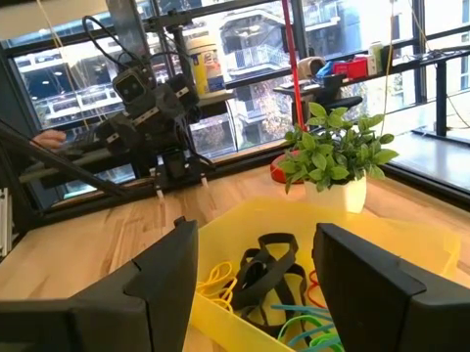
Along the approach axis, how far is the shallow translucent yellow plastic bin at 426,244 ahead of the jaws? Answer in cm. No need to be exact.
Around 18 cm
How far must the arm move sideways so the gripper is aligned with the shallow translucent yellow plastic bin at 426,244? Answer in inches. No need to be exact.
7 in to the right
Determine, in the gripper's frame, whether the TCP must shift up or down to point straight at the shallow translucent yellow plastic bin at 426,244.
Down
